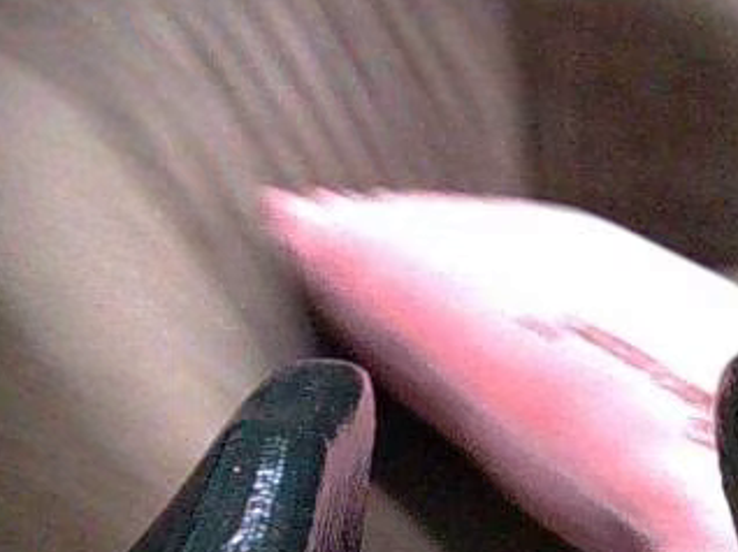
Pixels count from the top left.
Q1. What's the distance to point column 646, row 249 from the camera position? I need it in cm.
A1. 61.4

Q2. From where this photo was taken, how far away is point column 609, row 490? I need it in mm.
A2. 438

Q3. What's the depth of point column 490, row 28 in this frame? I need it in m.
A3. 0.797

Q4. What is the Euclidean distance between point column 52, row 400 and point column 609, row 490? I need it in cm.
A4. 24.7

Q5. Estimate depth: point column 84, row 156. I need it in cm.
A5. 51.0

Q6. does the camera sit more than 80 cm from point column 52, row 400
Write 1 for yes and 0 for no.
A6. 0

